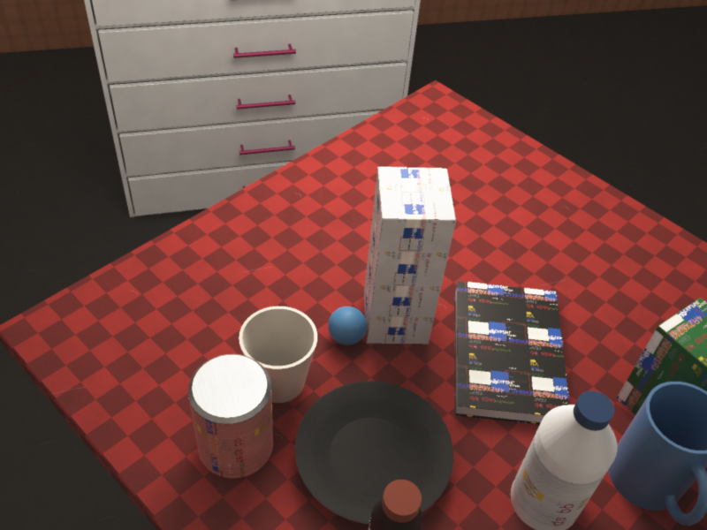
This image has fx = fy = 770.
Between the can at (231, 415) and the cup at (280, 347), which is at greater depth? the cup
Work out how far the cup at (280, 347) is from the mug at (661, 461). about 38.9 cm
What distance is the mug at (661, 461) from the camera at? about 69.6 cm
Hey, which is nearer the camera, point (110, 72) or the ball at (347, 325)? the ball at (347, 325)
